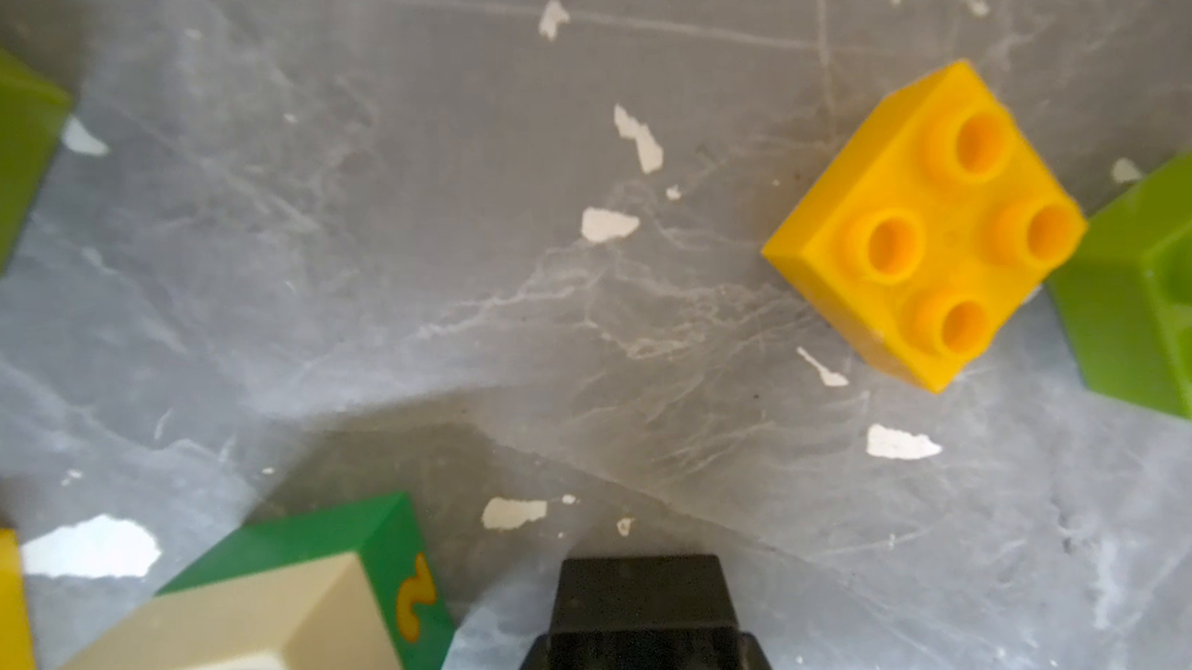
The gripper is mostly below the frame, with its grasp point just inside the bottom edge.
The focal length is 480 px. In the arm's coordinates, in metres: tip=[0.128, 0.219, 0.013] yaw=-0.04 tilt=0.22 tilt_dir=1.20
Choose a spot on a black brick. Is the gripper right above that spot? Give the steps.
Black brick: at (641, 594)
Where the gripper would land: (641, 658)
Gap right in the picture ≈ -0.001 m
Gap up in the picture ≈ 0.017 m
Picture right, in the arm's axes = (cos(yaw), sin(yaw)) = (cos(-0.04), sin(-0.04)) = (0.999, -0.040)
Picture up, in the arm's axes = (-sin(yaw), cos(yaw)) = (0.040, 0.999)
Move = gap right × picture right + gap up × picture up = -0.001 × (0.999, -0.040) + 0.017 × (0.040, 0.999) = (0.000, 0.017) m
Target = tip + move = (0.128, 0.219) + (0.000, 0.017) = (0.128, 0.236) m
Distance to move = √(0.000² + 0.017²) = 0.017 m
Lined up (within 0.02 m)? 0.017 < 0.02, so yes
